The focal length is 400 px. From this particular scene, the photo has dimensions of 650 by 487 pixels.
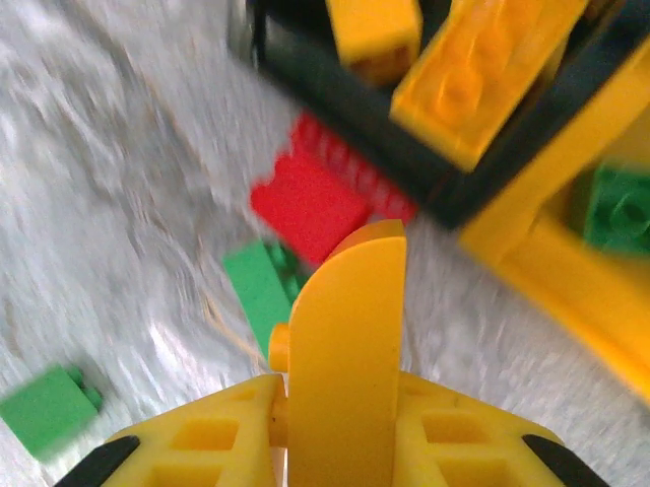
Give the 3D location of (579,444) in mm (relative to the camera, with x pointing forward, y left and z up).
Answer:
(164, -106, -84)

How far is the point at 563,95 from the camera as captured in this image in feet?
0.316

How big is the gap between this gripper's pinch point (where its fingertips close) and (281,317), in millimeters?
65

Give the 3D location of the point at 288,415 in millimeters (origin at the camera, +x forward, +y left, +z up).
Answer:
(71, 7, -31)

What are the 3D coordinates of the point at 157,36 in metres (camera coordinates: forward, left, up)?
(0.205, 0.088, 0.108)

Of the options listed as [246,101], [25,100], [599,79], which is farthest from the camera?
[25,100]

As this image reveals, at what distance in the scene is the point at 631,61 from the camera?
0.092 m

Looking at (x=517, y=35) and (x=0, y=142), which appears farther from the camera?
(x=0, y=142)

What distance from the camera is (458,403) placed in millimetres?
74

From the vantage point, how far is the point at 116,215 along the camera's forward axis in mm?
205

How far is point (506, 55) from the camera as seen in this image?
0.395 feet

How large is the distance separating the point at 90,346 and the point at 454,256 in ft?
0.617

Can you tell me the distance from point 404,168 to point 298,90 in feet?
0.173

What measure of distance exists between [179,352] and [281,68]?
14.1cm

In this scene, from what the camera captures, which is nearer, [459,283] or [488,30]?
[488,30]

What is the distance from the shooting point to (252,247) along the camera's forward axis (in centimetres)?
15.9

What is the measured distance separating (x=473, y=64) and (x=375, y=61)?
0.051 metres

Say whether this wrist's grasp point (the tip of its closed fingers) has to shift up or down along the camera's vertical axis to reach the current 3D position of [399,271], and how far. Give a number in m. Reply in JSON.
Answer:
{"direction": "up", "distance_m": 0.031}

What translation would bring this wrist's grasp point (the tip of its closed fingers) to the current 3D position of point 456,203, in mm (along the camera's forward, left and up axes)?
(40, -43, 49)

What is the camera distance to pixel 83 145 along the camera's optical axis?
0.210 meters

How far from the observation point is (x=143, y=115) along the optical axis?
8.05 inches

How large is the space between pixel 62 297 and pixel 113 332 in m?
0.035

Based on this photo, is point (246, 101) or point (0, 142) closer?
point (246, 101)

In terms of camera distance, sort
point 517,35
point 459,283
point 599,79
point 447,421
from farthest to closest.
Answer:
point 459,283, point 517,35, point 599,79, point 447,421

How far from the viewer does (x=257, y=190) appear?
0.160 metres

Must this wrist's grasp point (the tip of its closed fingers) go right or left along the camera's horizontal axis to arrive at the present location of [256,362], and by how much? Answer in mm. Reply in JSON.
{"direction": "left", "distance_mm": 34}

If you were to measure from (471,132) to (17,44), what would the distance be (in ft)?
0.823
